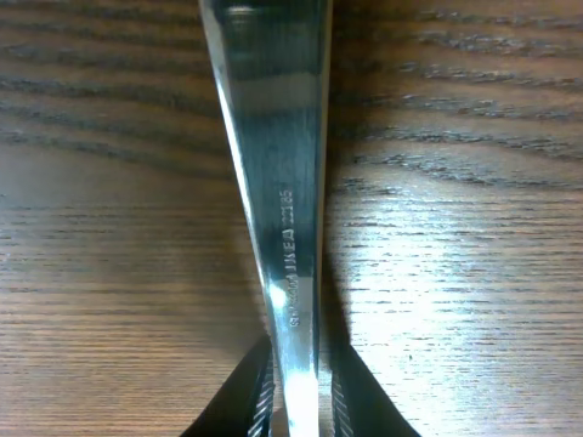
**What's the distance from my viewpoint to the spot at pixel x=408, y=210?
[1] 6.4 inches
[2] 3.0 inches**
2

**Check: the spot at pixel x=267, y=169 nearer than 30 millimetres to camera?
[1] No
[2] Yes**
1

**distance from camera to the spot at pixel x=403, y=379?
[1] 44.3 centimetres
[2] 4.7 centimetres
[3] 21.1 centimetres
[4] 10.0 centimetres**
4

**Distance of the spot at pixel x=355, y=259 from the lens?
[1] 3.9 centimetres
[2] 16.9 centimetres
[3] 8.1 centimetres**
3

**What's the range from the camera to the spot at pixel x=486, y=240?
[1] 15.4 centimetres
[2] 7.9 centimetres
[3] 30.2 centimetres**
2

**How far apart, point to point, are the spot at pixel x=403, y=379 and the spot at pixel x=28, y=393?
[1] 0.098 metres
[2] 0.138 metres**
1

